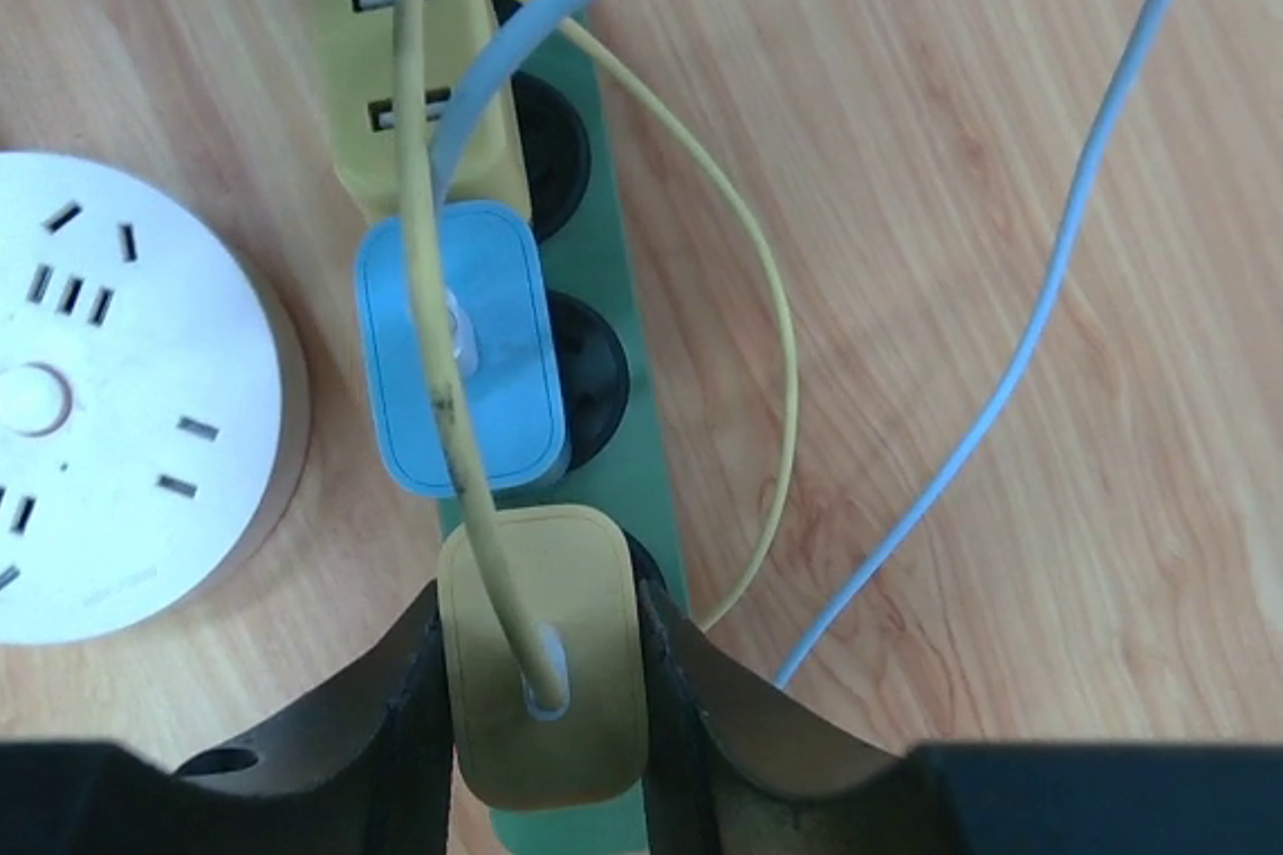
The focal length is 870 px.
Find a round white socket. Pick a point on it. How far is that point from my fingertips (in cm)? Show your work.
Where the fingertips would meet: at (549, 602), depth: about 14.9 cm
Round white socket: at (88, 373), depth: about 17.6 cm
Ahead = object depth - fingertip depth = 17.6 - 14.9 = 2.7 cm
Right of the fingertips: about -9.4 cm
Down from the fingertips: about -4.3 cm
Straight-line distance = sqrt(ahead^2 + right^2 + down^2) = sqrt(2.7^2 + (-9.4)^2 + (-4.3)^2) = 10.7 cm
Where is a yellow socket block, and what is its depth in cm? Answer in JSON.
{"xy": [523, 761], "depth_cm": 11.7}
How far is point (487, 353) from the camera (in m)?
0.125
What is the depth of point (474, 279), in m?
0.125
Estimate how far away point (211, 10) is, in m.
0.203
